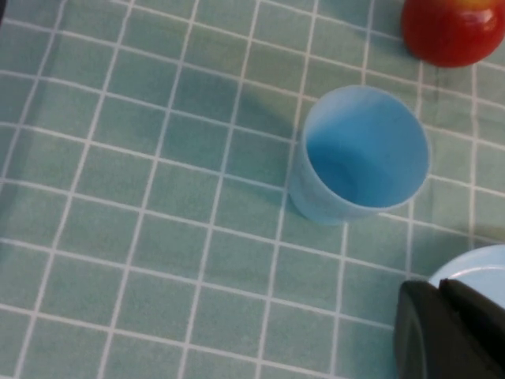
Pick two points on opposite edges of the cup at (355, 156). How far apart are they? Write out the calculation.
True size ≈ 8.4 cm
Opposite edges: (338, 88), (370, 214)
Size in pixels = √((370 − 338)² + (214 − 88)²) = 130 px
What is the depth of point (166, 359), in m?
0.325
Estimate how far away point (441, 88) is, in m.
0.442
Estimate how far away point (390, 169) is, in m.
0.343
